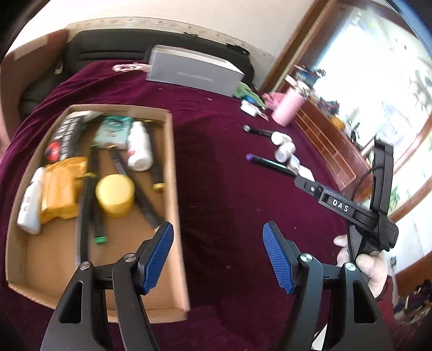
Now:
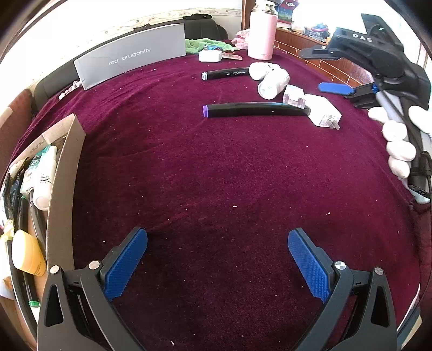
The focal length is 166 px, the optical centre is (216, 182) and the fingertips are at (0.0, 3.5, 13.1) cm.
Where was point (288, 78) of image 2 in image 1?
[294, 149]
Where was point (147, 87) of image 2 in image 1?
[210, 116]
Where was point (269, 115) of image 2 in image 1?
[278, 172]
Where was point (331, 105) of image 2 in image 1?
[312, 176]
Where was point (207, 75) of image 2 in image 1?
[249, 129]
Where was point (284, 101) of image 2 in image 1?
[287, 166]
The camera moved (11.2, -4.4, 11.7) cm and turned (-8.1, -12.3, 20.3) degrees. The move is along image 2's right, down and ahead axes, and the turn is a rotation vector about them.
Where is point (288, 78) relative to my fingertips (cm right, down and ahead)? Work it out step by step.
Match in image 1: (294, 149)
Lens distortion: too large to triangulate
Depth: about 20.6 cm
Right of the camera: about 11.3 cm
Down from the camera: about -16.6 cm
From the fingertips = (right, down, depth) - fingertips = (11.3, -16.6, 20.6) - (0.0, 3.5, 13.1) = (11.3, -20.1, 7.5) cm
Is that point where the fingertips would close? no
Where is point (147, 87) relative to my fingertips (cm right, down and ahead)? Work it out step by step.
Match in image 1: (210, 116)
Lens distortion: too large to triangulate
Depth: about 22.6 cm
Right of the camera: about -11.5 cm
Down from the camera: about -15.9 cm
From the fingertips = (right, down, depth) - fingertips = (-11.5, -15.9, 22.6) - (0.0, 3.5, 13.1) = (-11.5, -19.4, 9.5) cm
Is that point where the fingertips would close? no
